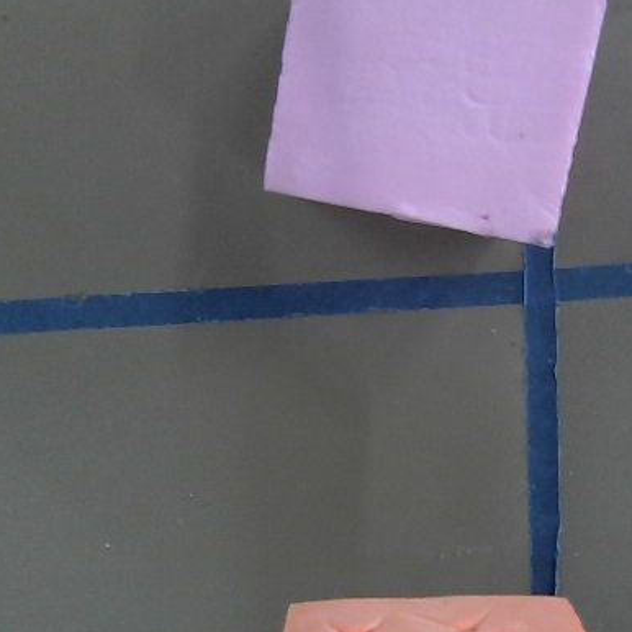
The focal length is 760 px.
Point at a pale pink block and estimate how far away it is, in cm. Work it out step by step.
Location: (436, 72)
Opposite edges: (286, 43), (585, 98)
Size in the image = sqrt((585 - 286)^2 + (98 - 43)^2) = 304 px
Physical size: about 6.1 cm
Depth = focal length * physical size / size in the image = 760 * 6.1 / 304 = 15.2 cm
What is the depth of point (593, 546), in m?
0.23
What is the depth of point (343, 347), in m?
0.22
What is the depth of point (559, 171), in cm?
15.5
